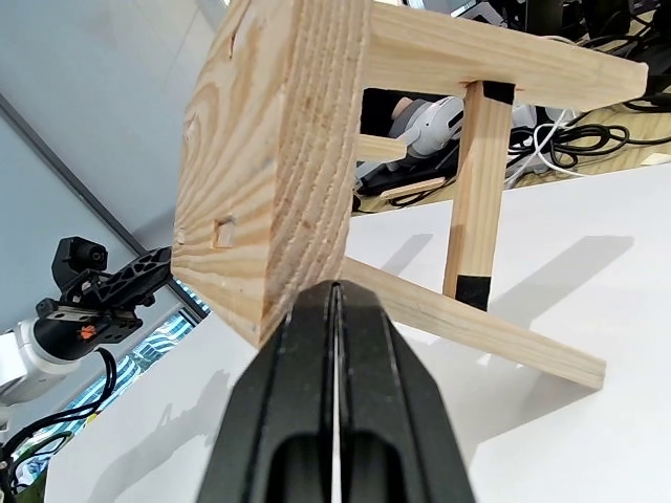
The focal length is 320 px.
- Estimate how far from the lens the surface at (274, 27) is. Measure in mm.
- Maybe 116 millimetres.
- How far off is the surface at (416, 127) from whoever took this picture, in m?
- I'd estimate 0.649 metres.
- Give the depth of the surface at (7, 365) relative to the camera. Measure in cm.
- 27.9 centimetres.
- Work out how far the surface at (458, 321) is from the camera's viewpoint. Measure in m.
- Approximately 0.143 metres.
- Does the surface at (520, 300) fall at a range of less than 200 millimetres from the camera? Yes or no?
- No
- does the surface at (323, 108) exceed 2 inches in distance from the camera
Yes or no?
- Yes
